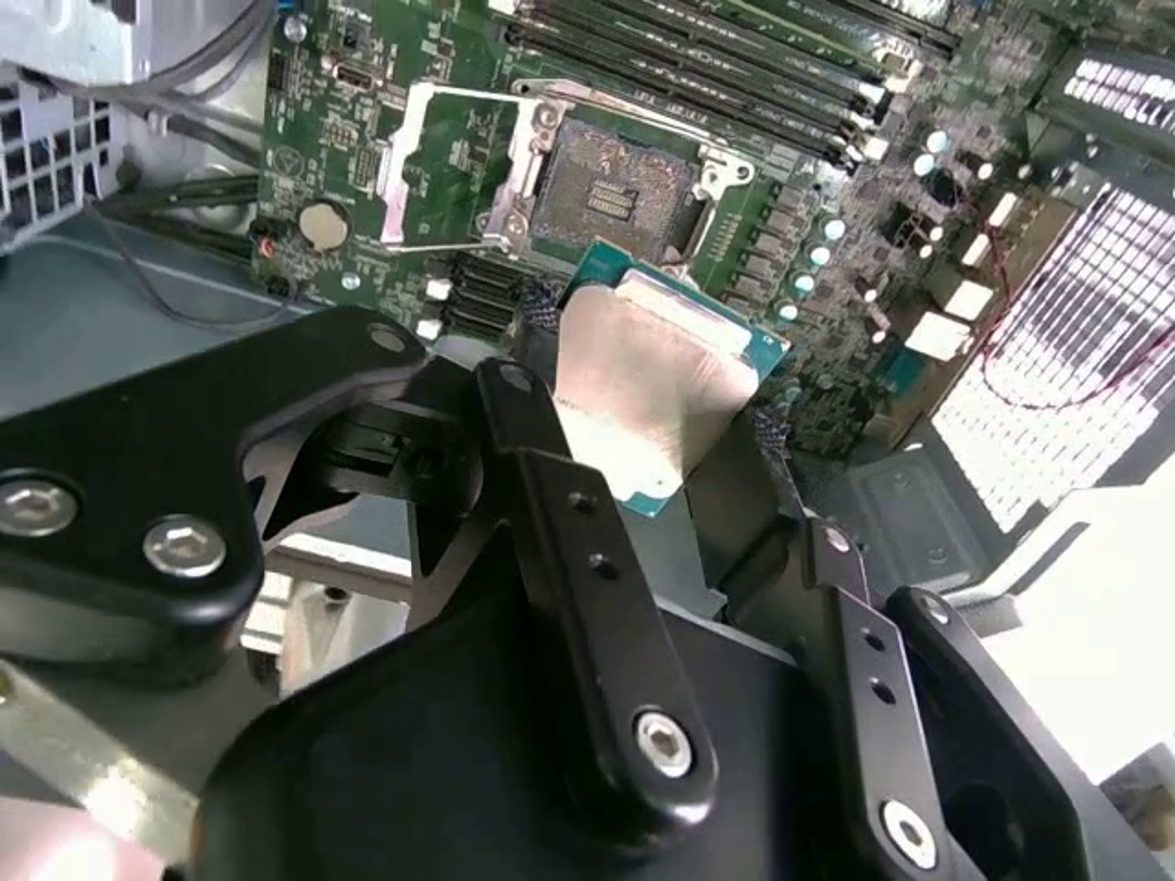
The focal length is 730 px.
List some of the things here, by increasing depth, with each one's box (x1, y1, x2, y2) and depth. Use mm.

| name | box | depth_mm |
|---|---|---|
| black RAM slot | [547, 2, 856, 134] | 268 |
| black RAM slot | [602, 0, 885, 99] | 271 |
| black RAM slot | [514, 11, 839, 162] | 283 |
| green motherboard | [253, 0, 1129, 459] | 296 |
| metal CPU socket | [531, 119, 696, 262] | 300 |
| black cable | [167, 116, 261, 169] | 311 |
| black cable | [99, 174, 259, 213] | 318 |
| black RAM slot | [453, 257, 523, 290] | 323 |
| black RAM slot | [453, 268, 520, 297] | 326 |
| black RAM slot | [444, 301, 510, 334] | 334 |
| black RAM slot | [444, 310, 505, 343] | 335 |
| black cable | [105, 215, 252, 268] | 337 |

